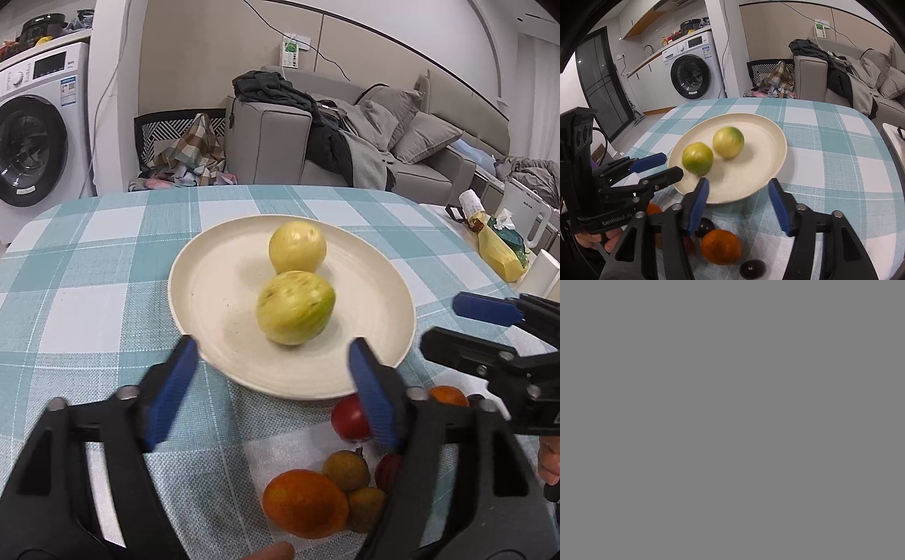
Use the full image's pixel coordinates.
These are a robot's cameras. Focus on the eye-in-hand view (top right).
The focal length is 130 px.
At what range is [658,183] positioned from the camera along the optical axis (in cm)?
11.2

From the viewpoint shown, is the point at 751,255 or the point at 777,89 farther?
the point at 777,89

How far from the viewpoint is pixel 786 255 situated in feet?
0.334

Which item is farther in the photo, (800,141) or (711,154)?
(800,141)

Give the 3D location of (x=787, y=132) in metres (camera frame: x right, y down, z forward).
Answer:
(0.095, -0.033, 0.245)

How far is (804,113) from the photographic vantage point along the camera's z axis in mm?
283

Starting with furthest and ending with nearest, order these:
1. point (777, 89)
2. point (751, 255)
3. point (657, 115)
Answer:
1. point (657, 115)
2. point (777, 89)
3. point (751, 255)

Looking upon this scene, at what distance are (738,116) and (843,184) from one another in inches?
9.24

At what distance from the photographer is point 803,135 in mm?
230

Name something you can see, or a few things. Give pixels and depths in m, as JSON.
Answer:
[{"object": "washing machine", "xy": [691, 73], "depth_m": 1.255}, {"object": "cream plate", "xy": [773, 137], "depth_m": 0.220}]

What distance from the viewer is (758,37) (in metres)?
1.061

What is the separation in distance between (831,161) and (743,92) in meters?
1.230

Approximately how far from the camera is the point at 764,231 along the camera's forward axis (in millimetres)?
128

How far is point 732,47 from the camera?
86.9 cm

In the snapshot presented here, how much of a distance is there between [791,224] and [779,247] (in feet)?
0.257

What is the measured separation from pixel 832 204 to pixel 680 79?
57.47 inches

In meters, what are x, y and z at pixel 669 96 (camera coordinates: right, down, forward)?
(-0.904, -0.694, 1.459)

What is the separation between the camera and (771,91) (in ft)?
4.262
